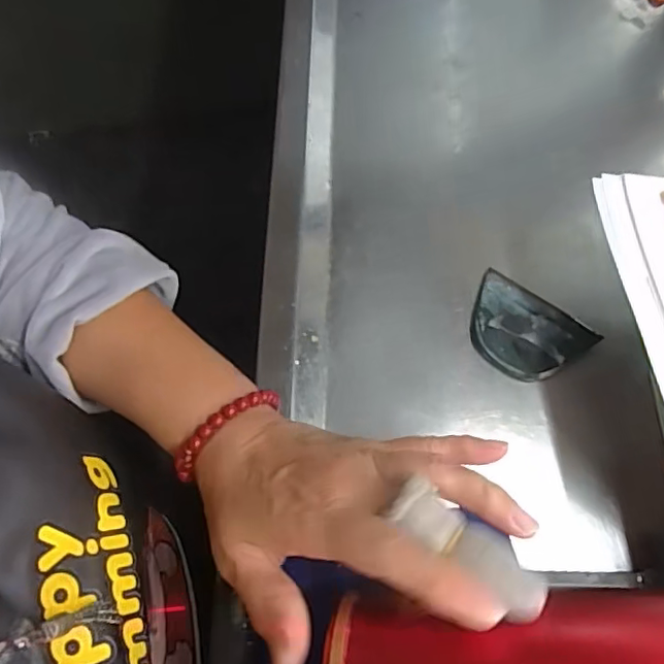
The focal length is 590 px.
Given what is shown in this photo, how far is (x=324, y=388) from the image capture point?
375mm

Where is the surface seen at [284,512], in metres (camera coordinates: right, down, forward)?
(-0.020, 0.076, 0.247)

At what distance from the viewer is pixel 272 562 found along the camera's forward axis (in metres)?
0.252

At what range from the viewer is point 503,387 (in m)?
0.377

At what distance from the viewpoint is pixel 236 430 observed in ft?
0.963

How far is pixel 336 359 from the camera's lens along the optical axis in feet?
1.251

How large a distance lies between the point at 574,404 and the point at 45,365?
31.3cm

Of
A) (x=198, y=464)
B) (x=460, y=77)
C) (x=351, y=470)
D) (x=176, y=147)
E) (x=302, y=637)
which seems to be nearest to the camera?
(x=302, y=637)

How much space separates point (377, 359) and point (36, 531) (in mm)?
221

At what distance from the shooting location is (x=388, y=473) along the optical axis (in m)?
0.259

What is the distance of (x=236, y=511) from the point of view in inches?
10.30

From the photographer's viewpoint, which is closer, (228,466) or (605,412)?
(228,466)

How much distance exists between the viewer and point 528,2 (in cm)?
51.7

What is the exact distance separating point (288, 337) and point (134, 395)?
104 mm

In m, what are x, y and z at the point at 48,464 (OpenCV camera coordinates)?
(-0.120, 0.056, 0.248)

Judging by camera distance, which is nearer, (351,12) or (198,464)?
(198,464)

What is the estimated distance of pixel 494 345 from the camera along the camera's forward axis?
379 mm

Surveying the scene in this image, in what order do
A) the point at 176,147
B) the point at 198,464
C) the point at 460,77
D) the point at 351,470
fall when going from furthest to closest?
the point at 176,147, the point at 460,77, the point at 198,464, the point at 351,470

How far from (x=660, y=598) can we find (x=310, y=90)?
0.399 m

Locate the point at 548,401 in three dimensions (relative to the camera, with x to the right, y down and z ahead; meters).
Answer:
(0.138, 0.045, 0.374)

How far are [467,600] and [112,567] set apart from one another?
0.150m

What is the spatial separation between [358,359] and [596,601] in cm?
19.6

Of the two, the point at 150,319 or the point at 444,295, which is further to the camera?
the point at 444,295
